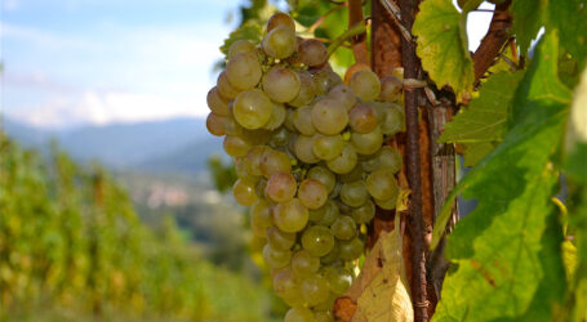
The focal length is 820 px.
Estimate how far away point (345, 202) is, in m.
0.347
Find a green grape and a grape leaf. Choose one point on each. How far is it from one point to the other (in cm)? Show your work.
Green grape: pixel (252, 108), depth ~ 32.1 cm
Grape leaf: pixel (483, 117), depth ~ 30.3 cm
Offset in the image plane ~ 8.6 cm
Depth offset = 32.1 - 30.3 = 1.8 cm
Total distance = sqrt(offset in the image plane**2 + depth offset**2) = sqrt(8.6**2 + 1.8**2) = 8.8 cm
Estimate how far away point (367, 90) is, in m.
0.334
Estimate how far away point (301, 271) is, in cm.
35.0
